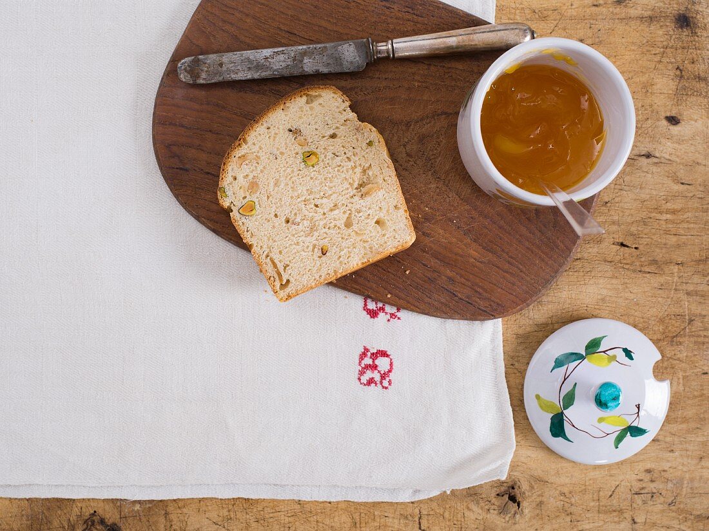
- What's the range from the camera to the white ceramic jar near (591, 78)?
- 36.5 centimeters.
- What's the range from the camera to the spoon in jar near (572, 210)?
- 33.5 centimeters.
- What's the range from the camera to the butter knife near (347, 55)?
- 39.9 centimeters.
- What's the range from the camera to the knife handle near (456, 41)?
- 39.5 centimeters.
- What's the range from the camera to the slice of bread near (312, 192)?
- 40.6 centimeters.
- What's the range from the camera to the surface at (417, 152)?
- 41.2 centimeters.
